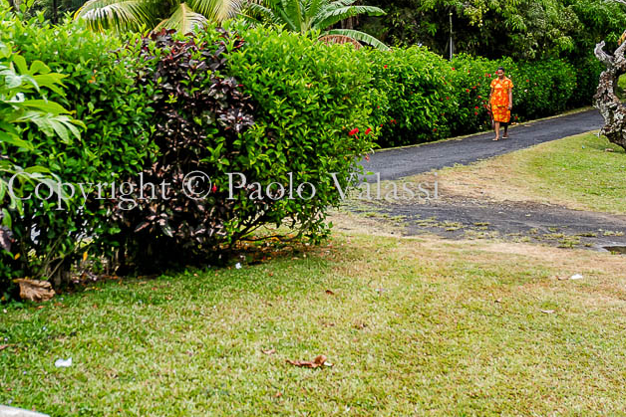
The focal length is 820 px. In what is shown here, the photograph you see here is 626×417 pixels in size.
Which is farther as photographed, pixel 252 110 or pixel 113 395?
pixel 252 110

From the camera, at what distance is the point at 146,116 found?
6.67m

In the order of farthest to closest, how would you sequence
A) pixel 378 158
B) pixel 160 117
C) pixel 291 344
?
1. pixel 378 158
2. pixel 160 117
3. pixel 291 344

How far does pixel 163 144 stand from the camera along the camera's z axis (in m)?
6.97

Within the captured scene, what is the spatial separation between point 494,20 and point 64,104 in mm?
24766

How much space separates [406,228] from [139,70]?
16.4ft

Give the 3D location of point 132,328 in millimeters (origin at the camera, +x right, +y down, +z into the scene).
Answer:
(-1260, 840, 5621)

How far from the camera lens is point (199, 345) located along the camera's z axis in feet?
17.6

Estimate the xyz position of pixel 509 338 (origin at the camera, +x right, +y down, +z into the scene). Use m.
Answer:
(1.35, 0.90, 5.88)

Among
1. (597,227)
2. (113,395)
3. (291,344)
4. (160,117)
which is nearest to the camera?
(113,395)

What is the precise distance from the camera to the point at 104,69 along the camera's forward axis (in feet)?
20.5

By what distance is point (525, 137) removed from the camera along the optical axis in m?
24.1

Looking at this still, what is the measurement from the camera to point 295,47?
7735mm

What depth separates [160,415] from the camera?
4.24 m

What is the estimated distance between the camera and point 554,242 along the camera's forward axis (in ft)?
33.2

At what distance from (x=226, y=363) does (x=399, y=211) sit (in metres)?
7.36

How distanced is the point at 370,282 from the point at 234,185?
1.47 meters

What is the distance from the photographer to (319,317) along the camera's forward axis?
6126 millimetres

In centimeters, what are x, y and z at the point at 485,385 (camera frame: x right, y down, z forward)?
(100, 103, 495)

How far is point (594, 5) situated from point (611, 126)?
50.9ft

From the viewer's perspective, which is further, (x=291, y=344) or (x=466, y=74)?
(x=466, y=74)

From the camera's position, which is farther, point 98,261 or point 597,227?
point 597,227

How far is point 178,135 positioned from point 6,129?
2838mm
